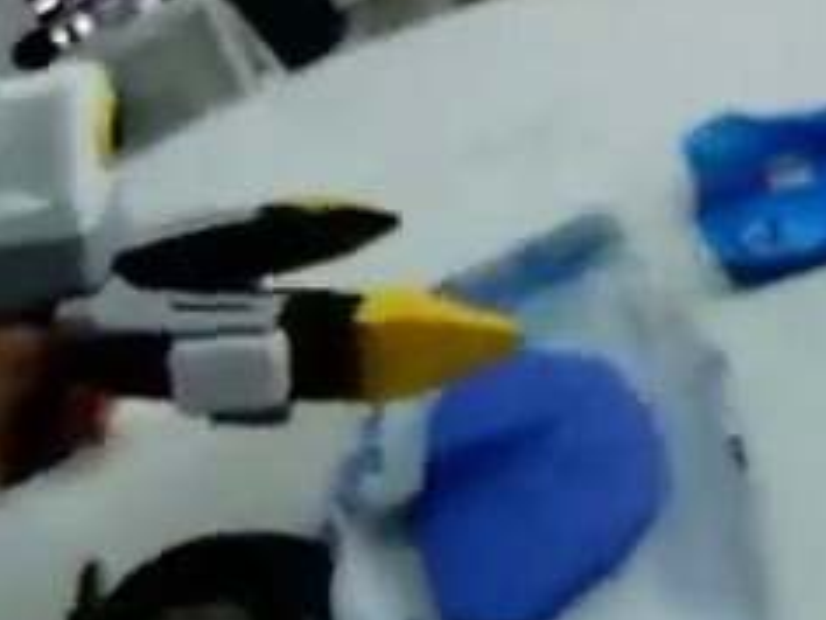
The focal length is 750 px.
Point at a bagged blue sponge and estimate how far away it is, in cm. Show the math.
Position in the image: (540, 474)
Opposite edges: (424, 560), (640, 398)
Size in pixels = sqrt((640 - 424)^2 + (560 - 398)^2) = 270 px
Real size ≈ 7.9 cm
Depth = focal length * real size / size in pixels = 750 * 7.9 / 270 = 21.9 cm
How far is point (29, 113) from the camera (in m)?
0.155
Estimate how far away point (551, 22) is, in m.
0.693
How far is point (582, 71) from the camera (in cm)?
52.8
